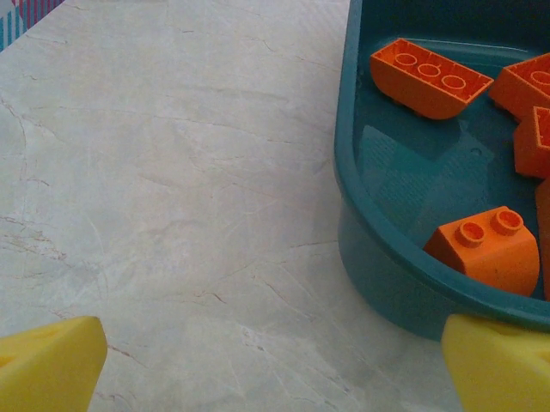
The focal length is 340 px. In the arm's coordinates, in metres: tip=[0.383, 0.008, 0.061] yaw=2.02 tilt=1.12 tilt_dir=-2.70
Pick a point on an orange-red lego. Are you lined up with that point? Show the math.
Orange-red lego: at (490, 246)
Spot straight below the gripper: (270, 370)
Error right in the image ≈ 0.076 m
Error up in the image ≈ 0.031 m
Image right, in the arm's axes = (cos(yaw), sin(yaw)) = (cos(2.02), sin(2.02)) = (-0.434, 0.901)
Image up, in the arm's axes = (-sin(yaw), cos(yaw)) = (-0.901, -0.434)
Move = error right · image right + error up · image up = 0.076 · (-0.434, 0.901) + 0.031 · (-0.901, -0.434) = (-0.061, 0.055) m
Goal = tip + move = (0.383, 0.008) + (-0.061, 0.055) = (0.322, 0.063) m
Distance to move = √((-0.061)² + 0.055²) = 0.082 m
Lined up (within 0.02 m)? 0.082 ≥ 0.02, so no
